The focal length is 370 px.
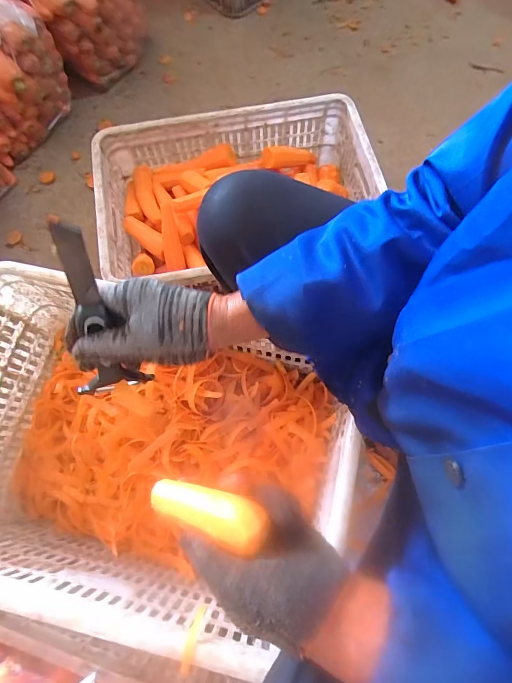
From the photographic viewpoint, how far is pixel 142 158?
2.697ft

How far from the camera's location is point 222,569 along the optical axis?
0.27 metres

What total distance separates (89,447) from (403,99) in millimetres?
1270

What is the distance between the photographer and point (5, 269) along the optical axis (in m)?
0.59

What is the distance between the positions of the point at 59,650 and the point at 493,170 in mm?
670

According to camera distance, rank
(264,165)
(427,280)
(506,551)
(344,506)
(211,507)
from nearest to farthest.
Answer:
1. (506,551)
2. (427,280)
3. (211,507)
4. (344,506)
5. (264,165)

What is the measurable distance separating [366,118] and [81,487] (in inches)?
47.35

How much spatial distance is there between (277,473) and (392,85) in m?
1.22

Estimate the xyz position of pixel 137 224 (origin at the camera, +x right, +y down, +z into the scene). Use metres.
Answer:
(-0.239, -0.239, 0.766)

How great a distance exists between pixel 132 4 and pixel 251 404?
4.063 ft

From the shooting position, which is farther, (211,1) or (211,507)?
(211,1)

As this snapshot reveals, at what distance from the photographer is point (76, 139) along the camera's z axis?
1.21 metres

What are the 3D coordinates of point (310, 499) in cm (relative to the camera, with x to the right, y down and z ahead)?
(9.3, 25.9, 61.5)

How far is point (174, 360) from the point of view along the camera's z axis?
0.33m

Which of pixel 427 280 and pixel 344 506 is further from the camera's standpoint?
pixel 344 506

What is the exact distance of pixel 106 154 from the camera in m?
0.77

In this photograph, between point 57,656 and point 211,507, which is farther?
point 57,656

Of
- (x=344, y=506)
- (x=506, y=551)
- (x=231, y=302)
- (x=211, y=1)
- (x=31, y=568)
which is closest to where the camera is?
(x=506, y=551)

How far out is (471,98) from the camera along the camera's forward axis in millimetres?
1115

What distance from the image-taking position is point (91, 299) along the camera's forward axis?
0.33 m

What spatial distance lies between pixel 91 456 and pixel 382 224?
0.64 m

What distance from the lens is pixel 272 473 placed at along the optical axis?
0.64 m

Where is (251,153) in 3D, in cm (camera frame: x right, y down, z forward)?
(-0.8, -43.5, 85.6)
